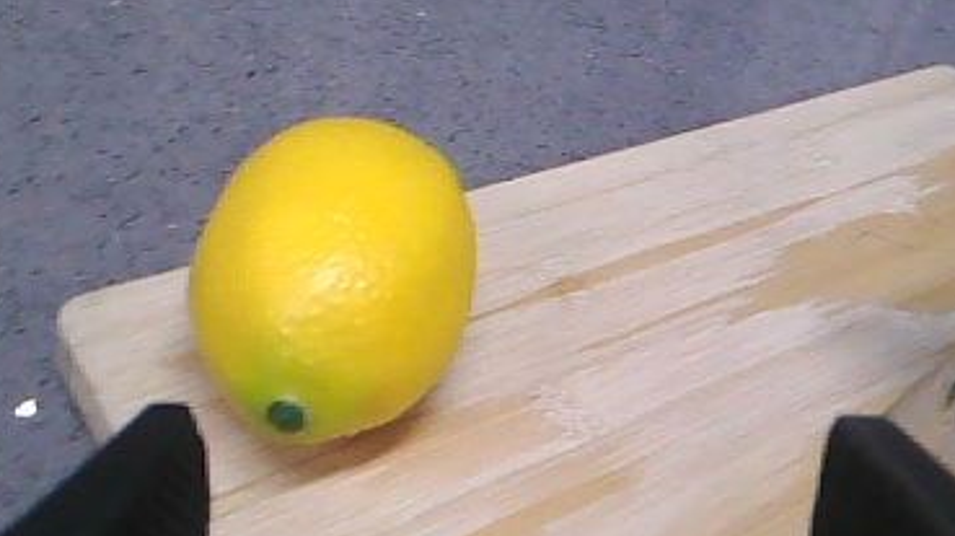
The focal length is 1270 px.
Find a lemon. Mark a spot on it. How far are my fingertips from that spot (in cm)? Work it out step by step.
Where the fingertips would meet: at (517, 497), depth: about 11.6 cm
Lemon: at (332, 262), depth: about 27.6 cm
Forward = object depth - fingertip depth = 27.6 - 11.6 = 16.0 cm
Right of the fingertips: about -4.1 cm
Down from the fingertips: about -0.5 cm
Straight-line distance = sqrt(forward^2 + right^2 + down^2) = sqrt(16.0^2 + (-4.1)^2 + (-0.5)^2) = 16.5 cm
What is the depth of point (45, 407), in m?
0.32
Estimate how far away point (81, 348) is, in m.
0.31
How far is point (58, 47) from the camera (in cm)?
44.9
